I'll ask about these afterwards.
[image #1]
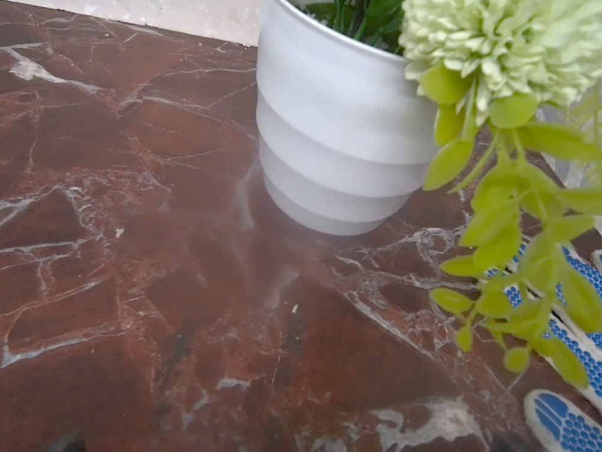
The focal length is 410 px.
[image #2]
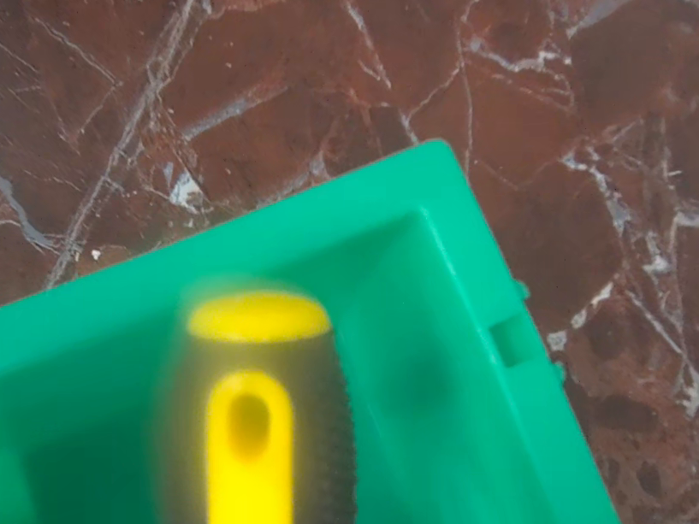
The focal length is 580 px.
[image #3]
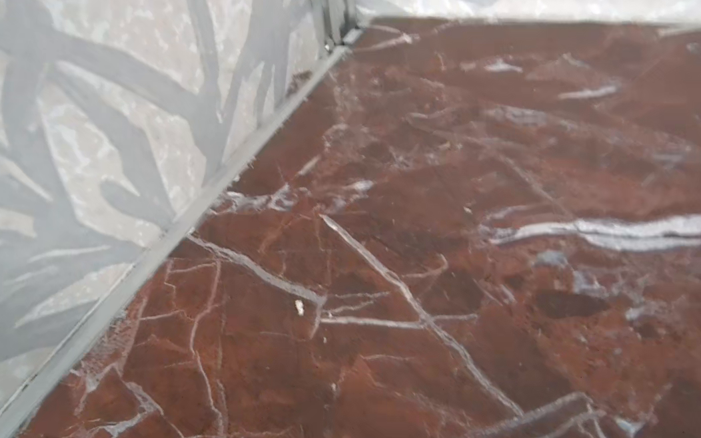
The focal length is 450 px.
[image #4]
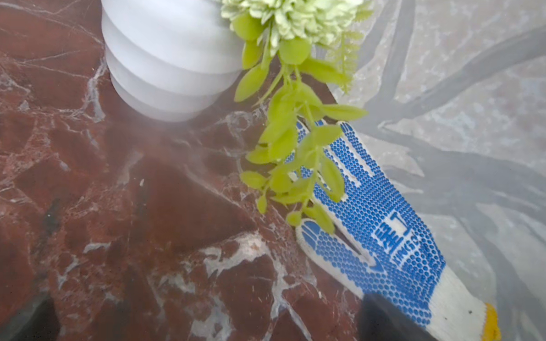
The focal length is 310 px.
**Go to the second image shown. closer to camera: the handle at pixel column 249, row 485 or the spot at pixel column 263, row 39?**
the handle at pixel column 249, row 485

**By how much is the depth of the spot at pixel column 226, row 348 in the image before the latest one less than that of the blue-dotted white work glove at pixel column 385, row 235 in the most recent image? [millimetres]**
73 millimeters

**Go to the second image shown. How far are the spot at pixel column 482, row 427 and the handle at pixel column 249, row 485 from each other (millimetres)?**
55 millimeters

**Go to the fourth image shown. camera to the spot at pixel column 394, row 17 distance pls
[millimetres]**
398 millimeters

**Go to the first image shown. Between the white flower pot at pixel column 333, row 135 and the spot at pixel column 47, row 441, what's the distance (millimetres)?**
161 millimeters

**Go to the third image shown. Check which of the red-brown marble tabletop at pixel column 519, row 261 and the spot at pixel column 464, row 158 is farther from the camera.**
the spot at pixel column 464, row 158

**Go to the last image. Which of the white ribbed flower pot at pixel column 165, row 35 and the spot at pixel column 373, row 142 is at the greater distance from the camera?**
the spot at pixel column 373, row 142

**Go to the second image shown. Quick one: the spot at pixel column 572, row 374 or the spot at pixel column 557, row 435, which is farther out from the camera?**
the spot at pixel column 572, row 374

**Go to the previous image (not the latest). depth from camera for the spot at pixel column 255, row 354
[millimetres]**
217 millimeters

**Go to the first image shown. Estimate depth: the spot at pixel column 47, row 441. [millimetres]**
149 millimeters

